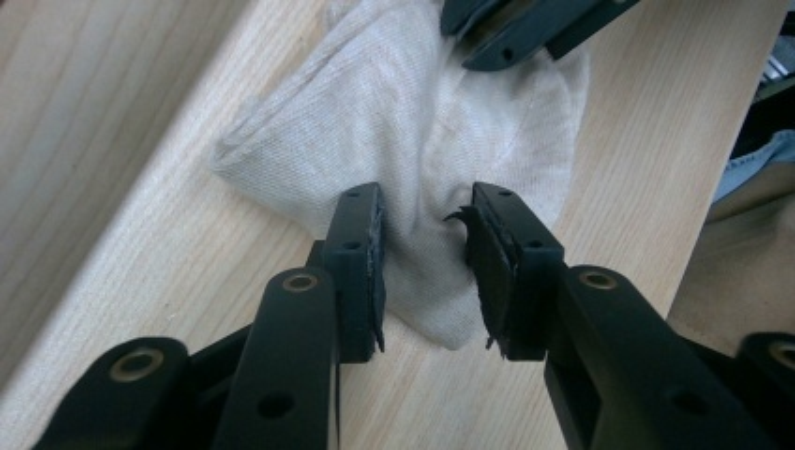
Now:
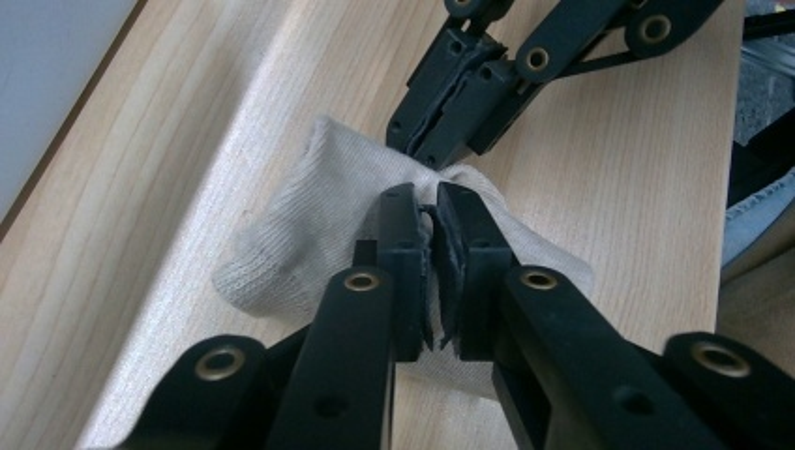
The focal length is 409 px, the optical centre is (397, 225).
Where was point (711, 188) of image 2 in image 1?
[724, 136]
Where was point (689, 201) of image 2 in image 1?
[703, 143]
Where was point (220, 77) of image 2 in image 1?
out of view
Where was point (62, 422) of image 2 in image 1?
[88, 221]
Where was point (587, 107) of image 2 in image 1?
[645, 29]
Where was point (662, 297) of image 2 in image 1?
[659, 221]
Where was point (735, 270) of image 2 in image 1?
hidden
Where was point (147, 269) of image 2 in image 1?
[187, 80]
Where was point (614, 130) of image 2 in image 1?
[661, 58]
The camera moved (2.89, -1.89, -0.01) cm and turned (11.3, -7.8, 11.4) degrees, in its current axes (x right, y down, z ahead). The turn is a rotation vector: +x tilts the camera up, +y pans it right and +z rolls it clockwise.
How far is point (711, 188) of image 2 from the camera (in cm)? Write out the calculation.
In image 1: (724, 136)
Lens distortion: small
Without the rotation = (724, 136) rotated by (-11.3, 7.8, -11.4) degrees = (791, 138)
Parallax in x = 791 - 711 = 80 px
Pixels from centre = 791 - 397 = 394 px
Depth = (focal length * move right - pixels from centre * move ahead) / parallax = (409 * 2.89 - 394 * (-0.01)) / 80 = (1182.01 - (-3.94)) / 80 = 1185.95 / 80 = 14.8 cm
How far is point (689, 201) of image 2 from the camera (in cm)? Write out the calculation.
In image 1: (703, 143)
Lens distortion: small
Without the rotation = (703, 143) rotated by (-11.3, 7.8, -11.4) degrees = (769, 151)
Parallax in x = 769 - 689 = 80 px
Pixels from centre = 769 - 397 = 372 px
Depth = (focal length * move right - pixels from centre * move ahead) / parallax = (409 * 2.89 - 372 * (-0.01)) / 80 = (1182.01 - (-3.72)) / 80 = 1185.73 / 80 = 14.8 cm
